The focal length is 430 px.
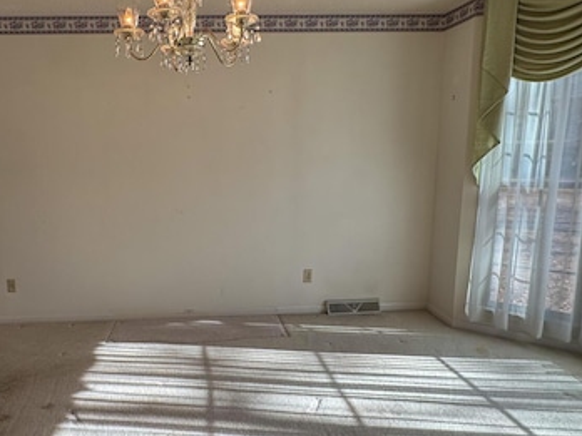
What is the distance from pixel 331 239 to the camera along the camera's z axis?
13.1ft

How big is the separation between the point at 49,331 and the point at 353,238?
8.97 feet

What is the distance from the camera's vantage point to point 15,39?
3.07m

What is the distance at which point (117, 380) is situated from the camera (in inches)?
104

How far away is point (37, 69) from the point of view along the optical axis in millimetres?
3143

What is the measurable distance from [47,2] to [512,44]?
3.26 metres

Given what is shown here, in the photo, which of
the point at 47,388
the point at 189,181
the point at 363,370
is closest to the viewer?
the point at 47,388

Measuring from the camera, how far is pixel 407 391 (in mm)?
2813

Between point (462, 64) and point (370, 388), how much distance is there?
2.53 metres

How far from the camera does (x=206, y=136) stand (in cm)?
356

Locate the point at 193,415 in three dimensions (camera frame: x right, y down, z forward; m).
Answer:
(-0.57, 1.11, 2.37)

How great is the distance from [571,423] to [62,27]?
13.7 feet

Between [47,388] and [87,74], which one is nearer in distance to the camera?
[47,388]

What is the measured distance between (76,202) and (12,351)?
1258 mm

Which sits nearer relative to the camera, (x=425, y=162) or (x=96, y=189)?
(x=96, y=189)

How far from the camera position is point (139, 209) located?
352cm

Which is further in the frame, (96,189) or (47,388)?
(96,189)

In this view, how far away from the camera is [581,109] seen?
10.7ft

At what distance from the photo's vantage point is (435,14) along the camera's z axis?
3.85 m

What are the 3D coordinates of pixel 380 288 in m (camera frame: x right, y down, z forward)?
(0.74, 0.64, 4.15)

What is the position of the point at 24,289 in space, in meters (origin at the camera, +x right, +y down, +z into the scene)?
(-2.31, 0.63, 3.37)

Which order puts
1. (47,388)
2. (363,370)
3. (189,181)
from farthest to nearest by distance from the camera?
(189,181)
(363,370)
(47,388)

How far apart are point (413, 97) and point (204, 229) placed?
2091 mm
